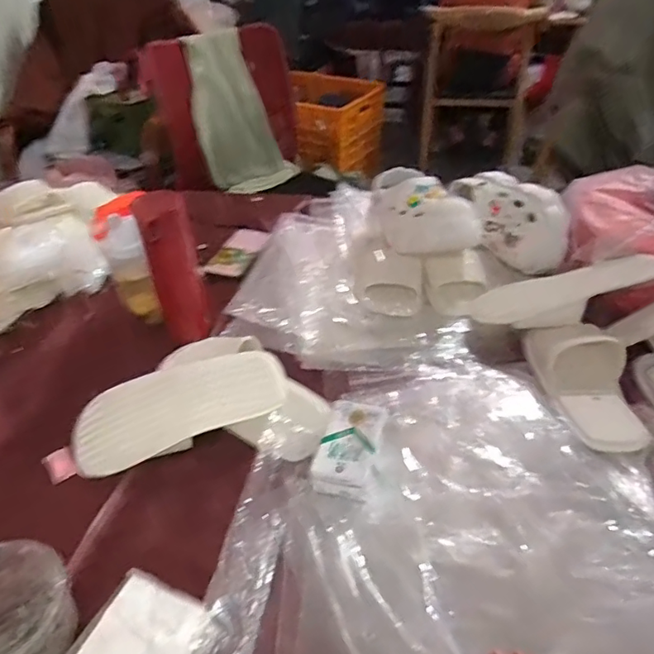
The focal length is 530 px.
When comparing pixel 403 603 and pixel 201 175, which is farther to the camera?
pixel 201 175

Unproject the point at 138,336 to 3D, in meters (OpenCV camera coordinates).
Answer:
(-0.276, 0.016, 0.782)

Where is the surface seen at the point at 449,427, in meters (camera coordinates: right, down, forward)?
(0.144, 0.118, 0.612)

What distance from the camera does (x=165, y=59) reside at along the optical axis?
4.960 ft

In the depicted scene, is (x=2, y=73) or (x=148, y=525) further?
(x=2, y=73)

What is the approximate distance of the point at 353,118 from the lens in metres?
2.16

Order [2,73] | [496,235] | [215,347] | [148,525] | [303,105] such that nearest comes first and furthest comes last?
[148,525], [215,347], [496,235], [2,73], [303,105]

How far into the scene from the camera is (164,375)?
62.2 cm

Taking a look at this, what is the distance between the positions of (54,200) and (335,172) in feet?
4.22

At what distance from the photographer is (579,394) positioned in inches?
26.06

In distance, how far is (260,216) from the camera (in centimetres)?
107.1

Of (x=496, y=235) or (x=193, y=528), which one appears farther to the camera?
(x=496, y=235)

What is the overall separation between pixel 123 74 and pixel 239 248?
983mm

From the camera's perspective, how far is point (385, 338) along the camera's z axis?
2.455ft

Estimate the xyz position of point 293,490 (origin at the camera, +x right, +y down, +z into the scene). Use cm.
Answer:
(-3.7, 17.9, 56.3)

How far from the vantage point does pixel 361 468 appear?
565 millimetres

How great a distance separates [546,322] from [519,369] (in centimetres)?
8.4

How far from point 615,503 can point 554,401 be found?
15.4cm

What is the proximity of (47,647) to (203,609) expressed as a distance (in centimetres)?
14.2

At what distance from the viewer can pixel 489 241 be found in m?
0.89

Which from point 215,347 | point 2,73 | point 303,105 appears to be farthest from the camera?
point 303,105

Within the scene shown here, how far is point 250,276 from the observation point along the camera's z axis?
86.7 centimetres

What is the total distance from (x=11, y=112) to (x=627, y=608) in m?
1.95
